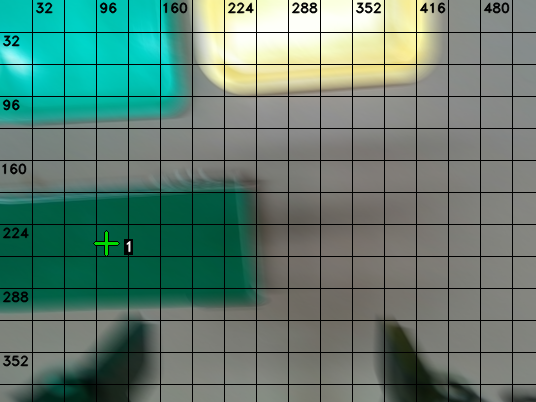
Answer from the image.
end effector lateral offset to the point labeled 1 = left 0.22 meters
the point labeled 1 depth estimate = 0.48 meters
